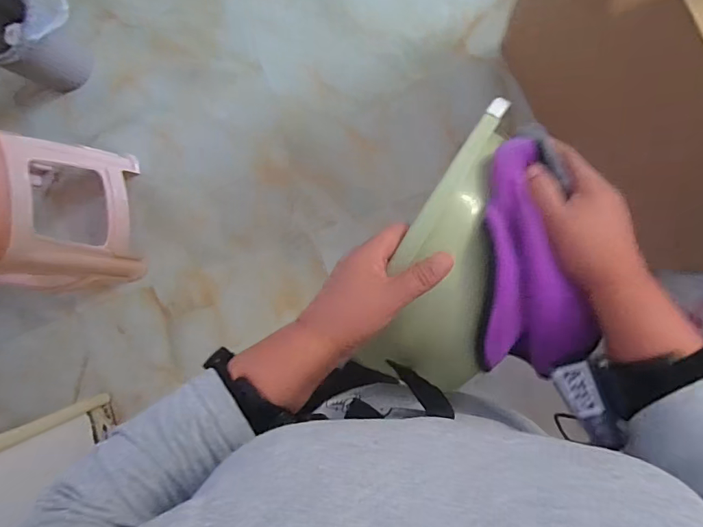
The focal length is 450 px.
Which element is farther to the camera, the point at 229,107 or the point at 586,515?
the point at 229,107

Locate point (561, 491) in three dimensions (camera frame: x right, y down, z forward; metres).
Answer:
(0.094, 0.103, 0.203)

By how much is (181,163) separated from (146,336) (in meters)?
0.567

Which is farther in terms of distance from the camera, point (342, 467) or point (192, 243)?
point (192, 243)

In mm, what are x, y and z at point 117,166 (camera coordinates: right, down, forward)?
(-669, -277, 1292)

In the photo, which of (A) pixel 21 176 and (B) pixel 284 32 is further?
(B) pixel 284 32

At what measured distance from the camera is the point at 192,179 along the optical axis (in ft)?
4.456

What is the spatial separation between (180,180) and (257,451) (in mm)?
1276

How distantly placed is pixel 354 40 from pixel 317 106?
21.4 cm

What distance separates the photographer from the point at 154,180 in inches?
53.82

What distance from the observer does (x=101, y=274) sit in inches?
50.97

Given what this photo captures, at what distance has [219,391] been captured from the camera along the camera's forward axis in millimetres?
302

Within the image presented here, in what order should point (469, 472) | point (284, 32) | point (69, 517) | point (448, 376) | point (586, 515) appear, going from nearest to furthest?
1. point (586, 515)
2. point (469, 472)
3. point (69, 517)
4. point (448, 376)
5. point (284, 32)

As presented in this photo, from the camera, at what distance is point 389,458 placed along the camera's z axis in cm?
22.3

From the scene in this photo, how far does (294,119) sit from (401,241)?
3.514ft

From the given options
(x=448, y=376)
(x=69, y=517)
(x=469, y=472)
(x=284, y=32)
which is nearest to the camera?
(x=469, y=472)

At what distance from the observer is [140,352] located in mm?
1460

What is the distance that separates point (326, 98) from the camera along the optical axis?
1307 mm

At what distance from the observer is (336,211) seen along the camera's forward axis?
1.316 metres

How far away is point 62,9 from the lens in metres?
1.250

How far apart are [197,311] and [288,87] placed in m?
0.724

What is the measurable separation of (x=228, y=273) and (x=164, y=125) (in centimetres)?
49.3

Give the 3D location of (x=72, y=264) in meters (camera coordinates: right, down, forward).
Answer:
(-0.740, 0.003, 1.200)
